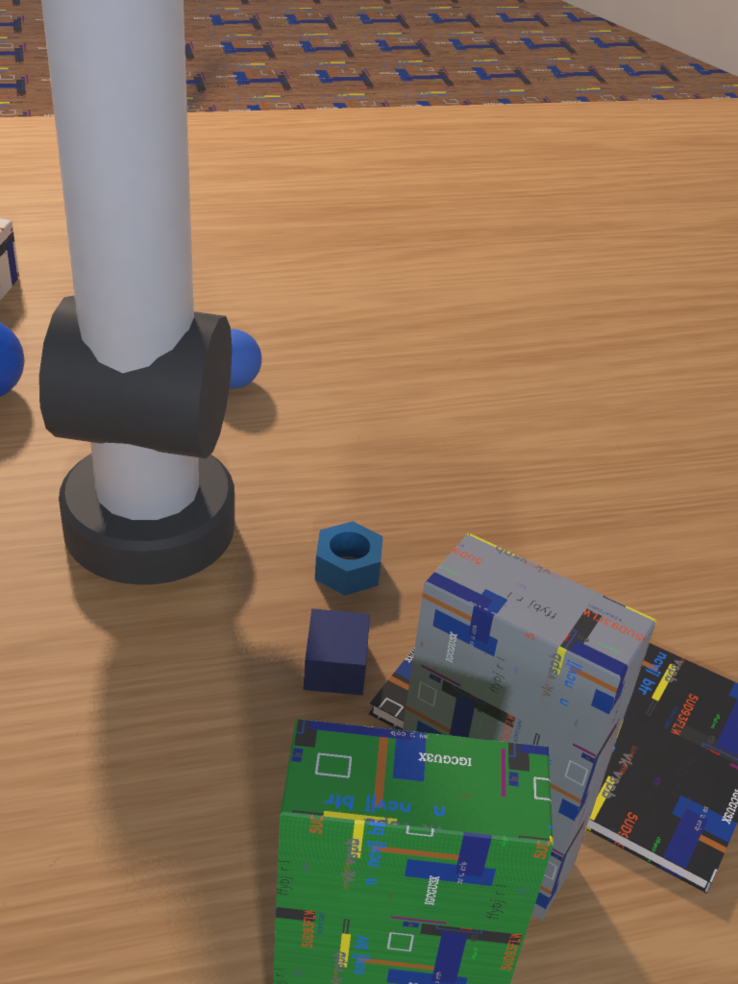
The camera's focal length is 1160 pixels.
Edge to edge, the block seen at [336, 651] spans 1.3 in.
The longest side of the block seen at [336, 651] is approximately 1.8 in.
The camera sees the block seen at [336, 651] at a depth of 24.4 in.
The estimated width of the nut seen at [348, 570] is 1.5 in.
